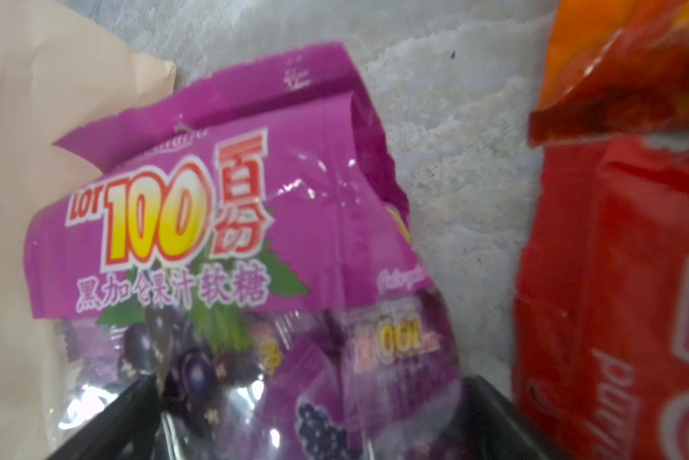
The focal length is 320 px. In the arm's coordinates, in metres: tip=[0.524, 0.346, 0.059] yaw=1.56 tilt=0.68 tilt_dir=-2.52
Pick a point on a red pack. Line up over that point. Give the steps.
Red pack: pixel (667, 322)
Going straight down, the gripper lands at: (316, 394)
Gap right in the image ≈ 0.074 m
Gap up in the image ≈ 0.031 m
Image right, in the arm's axes = (cos(yaw), sin(yaw)) = (cos(1.56), sin(1.56)) = (0.011, 1.000)
Image up, in the arm's axes = (-sin(yaw), cos(yaw)) = (-1.000, 0.011)
Move = gap right × image right + gap up × image up = 0.074 × (0.011, 1.000) + 0.031 × (-1.000, 0.011) = (-0.030, 0.074) m
Goal = tip + move = (0.524, 0.346) + (-0.030, 0.074) = (0.494, 0.420) m
Distance to move = √((-0.030)² + 0.074²) = 0.080 m
Lined up before the move (within 0.02 m)? 0.080 ≥ 0.02, so no
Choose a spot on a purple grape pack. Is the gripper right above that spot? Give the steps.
Purple grape pack: pixel (224, 224)
Going straight down, the gripper lands at: (316, 394)
Gap right in the image ≈ -0.016 m
Gap up in the image ≈ 0.047 m
Image right, in the arm's axes = (cos(yaw), sin(yaw)) = (cos(1.56), sin(1.56)) = (0.011, 1.000)
Image up, in the arm's axes = (-sin(yaw), cos(yaw)) = (-1.000, 0.011)
Move = gap right × image right + gap up × image up = -0.016 × (0.011, 1.000) + 0.047 × (-1.000, 0.011) = (-0.047, -0.015) m
Goal = tip + move = (0.524, 0.346) + (-0.047, -0.015) = (0.477, 0.331) m
Distance to move = √((-0.047)² + (-0.015)²) = 0.049 m
Lined up (within 0.02 m)? 0.049 ≥ 0.02, so no
